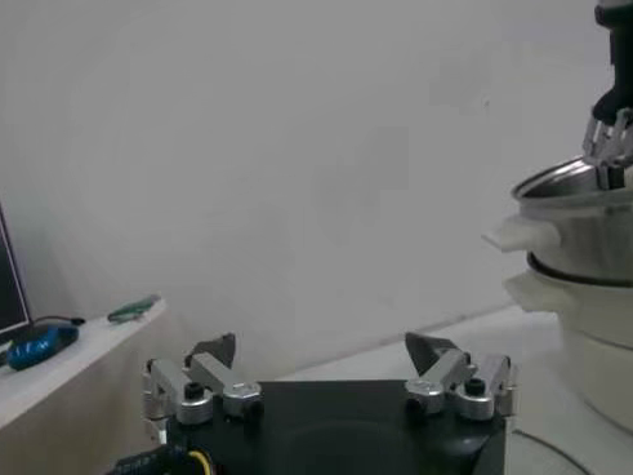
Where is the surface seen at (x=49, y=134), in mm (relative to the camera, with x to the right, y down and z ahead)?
(-475, -182, 729)

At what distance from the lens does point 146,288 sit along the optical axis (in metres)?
0.757

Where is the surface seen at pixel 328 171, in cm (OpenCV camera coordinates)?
(1.8, -10.9, 70.0)

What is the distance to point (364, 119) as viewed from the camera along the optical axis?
0.683 metres

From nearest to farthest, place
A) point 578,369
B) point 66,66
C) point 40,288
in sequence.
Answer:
point 578,369 → point 66,66 → point 40,288

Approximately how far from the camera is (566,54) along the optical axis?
0.650 metres

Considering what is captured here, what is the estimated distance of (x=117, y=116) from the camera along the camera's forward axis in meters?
0.714

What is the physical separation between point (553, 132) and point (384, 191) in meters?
0.272

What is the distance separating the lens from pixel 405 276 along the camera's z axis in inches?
28.29

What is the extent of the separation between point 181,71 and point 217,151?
0.143m

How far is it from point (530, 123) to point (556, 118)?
38mm

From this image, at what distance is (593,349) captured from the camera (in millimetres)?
370

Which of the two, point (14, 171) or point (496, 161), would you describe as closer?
point (496, 161)

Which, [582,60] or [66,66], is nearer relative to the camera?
[582,60]

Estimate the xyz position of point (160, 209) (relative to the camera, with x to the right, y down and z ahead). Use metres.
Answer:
(-0.275, -0.048, 0.732)

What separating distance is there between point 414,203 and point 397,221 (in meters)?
0.040

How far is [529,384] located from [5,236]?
0.802 m

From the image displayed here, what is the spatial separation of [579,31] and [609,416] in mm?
550

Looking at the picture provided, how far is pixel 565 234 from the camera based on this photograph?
0.351 m

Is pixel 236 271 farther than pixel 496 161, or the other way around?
pixel 236 271

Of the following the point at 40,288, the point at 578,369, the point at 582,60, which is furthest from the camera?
the point at 40,288

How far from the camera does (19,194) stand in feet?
2.466

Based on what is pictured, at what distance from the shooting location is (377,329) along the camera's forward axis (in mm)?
736
